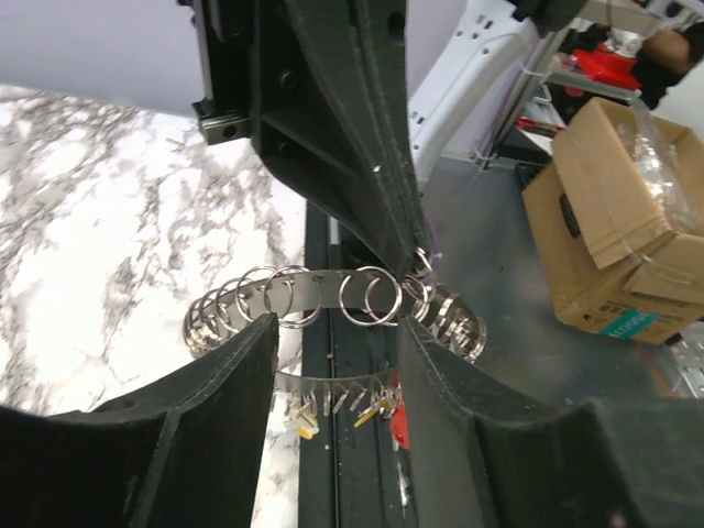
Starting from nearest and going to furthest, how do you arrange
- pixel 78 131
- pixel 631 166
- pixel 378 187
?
1. pixel 378 187
2. pixel 631 166
3. pixel 78 131

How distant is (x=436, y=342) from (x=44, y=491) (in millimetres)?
88

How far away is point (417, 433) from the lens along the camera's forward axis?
4.15 inches

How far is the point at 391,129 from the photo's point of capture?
14.2 centimetres

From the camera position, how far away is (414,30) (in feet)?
2.097

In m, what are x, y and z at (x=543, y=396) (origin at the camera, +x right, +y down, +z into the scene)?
(0.231, 0.156, 0.524)

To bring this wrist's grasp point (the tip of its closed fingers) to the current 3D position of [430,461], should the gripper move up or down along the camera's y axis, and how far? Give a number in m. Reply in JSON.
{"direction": "down", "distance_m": 0.020}

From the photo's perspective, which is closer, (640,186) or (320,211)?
(640,186)

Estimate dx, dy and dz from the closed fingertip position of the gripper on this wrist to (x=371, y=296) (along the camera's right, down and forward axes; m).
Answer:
(0.013, -0.008, 0.019)

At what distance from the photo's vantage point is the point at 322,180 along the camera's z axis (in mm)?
174

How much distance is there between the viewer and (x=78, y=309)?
45.0 cm

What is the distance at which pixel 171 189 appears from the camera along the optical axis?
1.924ft

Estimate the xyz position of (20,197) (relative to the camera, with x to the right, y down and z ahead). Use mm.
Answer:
(-406, -87, 517)

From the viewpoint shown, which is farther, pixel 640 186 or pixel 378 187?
pixel 640 186

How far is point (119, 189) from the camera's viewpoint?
0.563m

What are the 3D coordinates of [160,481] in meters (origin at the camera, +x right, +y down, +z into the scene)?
(-0.027, 0.030, 0.060)

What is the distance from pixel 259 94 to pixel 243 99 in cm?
2.2

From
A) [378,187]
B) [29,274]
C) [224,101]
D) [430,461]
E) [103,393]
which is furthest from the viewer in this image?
[29,274]

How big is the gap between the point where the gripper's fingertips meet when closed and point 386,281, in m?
0.029

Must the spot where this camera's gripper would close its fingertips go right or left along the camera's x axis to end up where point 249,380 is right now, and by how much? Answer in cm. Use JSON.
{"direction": "left", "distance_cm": 2.0}

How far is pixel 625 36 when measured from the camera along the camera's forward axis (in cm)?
114.6

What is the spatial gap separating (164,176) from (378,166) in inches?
21.30

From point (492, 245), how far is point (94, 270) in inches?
21.46

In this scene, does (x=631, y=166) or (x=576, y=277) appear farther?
(x=576, y=277)

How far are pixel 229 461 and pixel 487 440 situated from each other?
0.062m

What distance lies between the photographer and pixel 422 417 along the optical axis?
0.313 ft

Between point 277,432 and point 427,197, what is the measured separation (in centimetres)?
44.4
